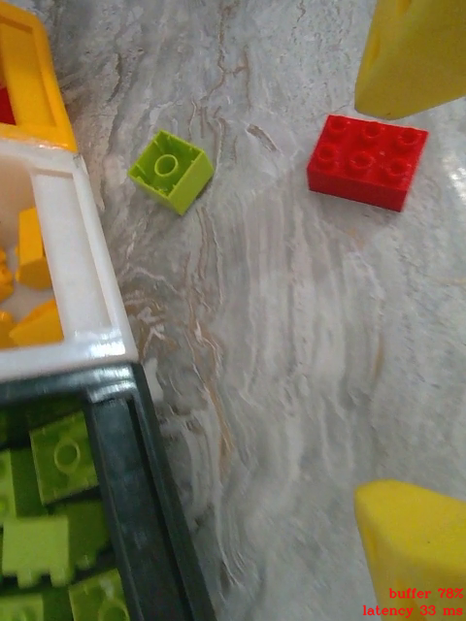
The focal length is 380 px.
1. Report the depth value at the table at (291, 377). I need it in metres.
0.178
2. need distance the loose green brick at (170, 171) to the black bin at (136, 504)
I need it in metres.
0.161
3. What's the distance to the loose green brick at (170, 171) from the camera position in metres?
0.206
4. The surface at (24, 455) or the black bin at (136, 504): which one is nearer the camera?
black bin at (136, 504)
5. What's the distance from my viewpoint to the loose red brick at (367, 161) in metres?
0.175
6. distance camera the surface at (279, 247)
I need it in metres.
0.195
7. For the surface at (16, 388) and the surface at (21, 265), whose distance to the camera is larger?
surface at (21, 265)
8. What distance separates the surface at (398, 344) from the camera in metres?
0.170
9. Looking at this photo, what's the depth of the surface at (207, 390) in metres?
0.187
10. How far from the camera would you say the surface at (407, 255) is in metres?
0.178
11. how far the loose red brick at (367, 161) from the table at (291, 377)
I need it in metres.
0.106
